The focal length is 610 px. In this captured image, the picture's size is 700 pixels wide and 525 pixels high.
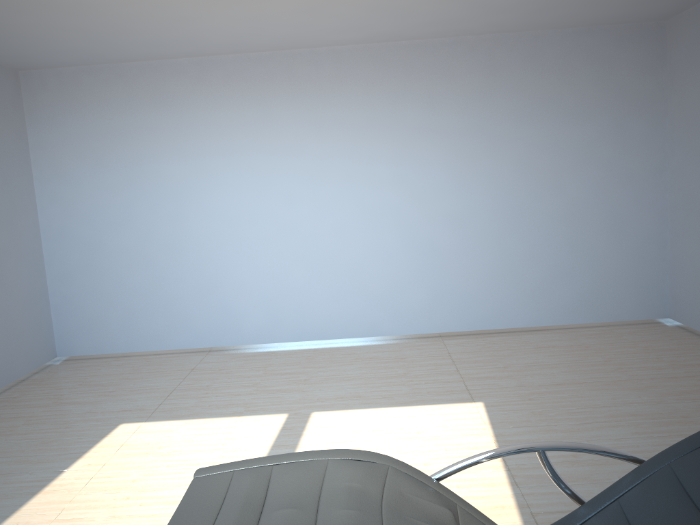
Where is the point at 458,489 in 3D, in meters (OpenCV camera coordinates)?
(0.56, 1.17, 3.11)

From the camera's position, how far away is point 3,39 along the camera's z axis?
4.82 metres

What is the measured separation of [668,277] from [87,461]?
5.46m

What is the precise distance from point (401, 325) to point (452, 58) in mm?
2679

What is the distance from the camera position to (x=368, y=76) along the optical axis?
5.89 metres

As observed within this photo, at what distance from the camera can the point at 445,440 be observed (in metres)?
3.72

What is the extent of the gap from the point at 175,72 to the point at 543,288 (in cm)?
423

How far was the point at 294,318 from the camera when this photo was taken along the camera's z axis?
621 cm

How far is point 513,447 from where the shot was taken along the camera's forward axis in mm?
2066

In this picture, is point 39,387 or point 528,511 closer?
point 528,511

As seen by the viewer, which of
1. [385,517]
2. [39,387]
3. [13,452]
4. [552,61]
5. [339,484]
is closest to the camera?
[385,517]

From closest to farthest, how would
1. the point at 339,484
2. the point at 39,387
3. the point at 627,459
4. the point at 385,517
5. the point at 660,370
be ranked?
the point at 385,517 → the point at 339,484 → the point at 627,459 → the point at 660,370 → the point at 39,387

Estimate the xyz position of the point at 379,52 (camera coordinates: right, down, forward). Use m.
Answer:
(0.29, -2.03, 5.86)

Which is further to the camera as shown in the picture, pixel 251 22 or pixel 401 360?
pixel 401 360

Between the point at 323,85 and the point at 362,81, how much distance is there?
0.38m

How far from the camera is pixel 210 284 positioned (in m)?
6.19

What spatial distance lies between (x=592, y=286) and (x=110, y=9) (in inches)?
195

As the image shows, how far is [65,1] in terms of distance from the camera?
13.3 feet

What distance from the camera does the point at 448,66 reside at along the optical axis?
5.87 meters

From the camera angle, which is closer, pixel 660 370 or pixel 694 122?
pixel 660 370

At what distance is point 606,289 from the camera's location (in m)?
6.11

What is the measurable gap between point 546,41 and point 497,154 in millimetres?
1153

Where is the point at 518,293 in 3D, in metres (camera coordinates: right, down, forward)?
(1.70, 0.31, 6.13)
